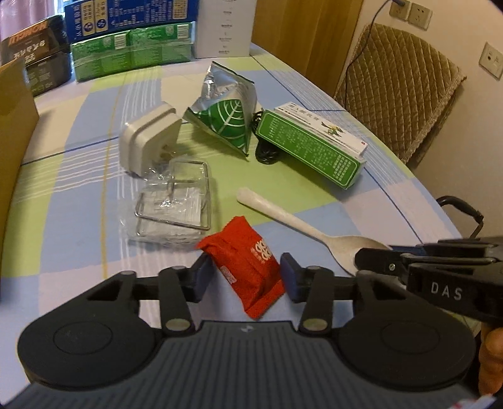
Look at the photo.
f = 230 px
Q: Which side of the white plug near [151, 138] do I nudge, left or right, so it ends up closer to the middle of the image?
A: left
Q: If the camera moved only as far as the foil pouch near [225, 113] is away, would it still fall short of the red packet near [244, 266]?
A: no
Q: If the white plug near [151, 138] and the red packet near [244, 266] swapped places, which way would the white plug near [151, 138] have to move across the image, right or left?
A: right
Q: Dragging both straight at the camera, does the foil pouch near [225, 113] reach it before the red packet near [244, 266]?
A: no
